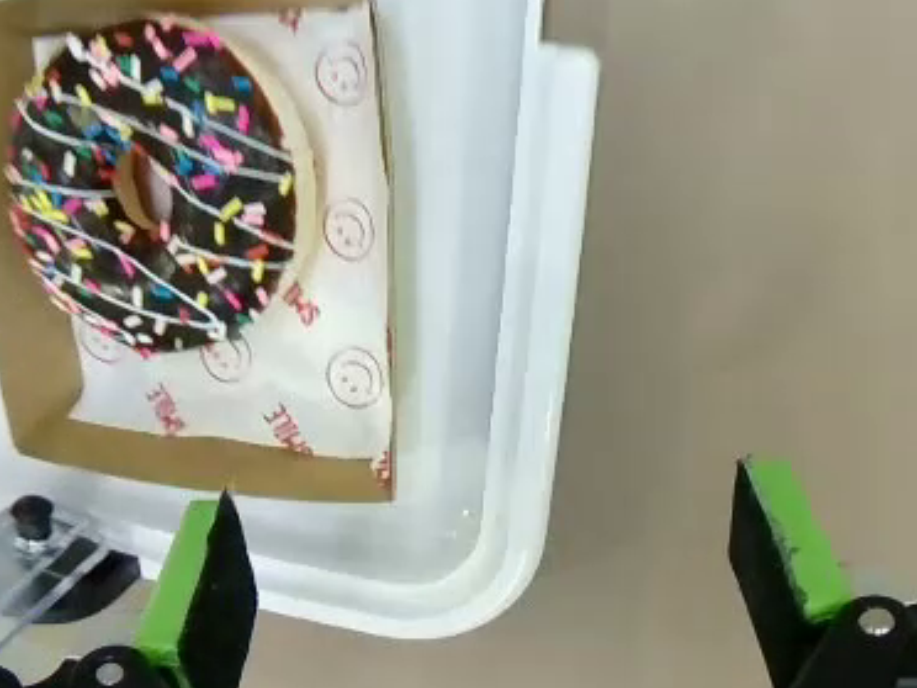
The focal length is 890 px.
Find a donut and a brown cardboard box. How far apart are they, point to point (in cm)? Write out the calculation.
Donut: at (151, 97), depth ≈ 21.4 cm
Brown cardboard box: at (30, 331), depth ≈ 26.2 cm
Difference in the image plane ≈ 8.8 cm
Depth difference = 26.2 - 21.4 = 4.8 cm
Straight-line distance = √(difference in the image plane² + depth difference²) = √(8.8² + 4.8²) = 10.0 cm
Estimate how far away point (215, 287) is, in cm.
22.4
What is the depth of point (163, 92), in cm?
21.4
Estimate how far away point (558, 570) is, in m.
0.27
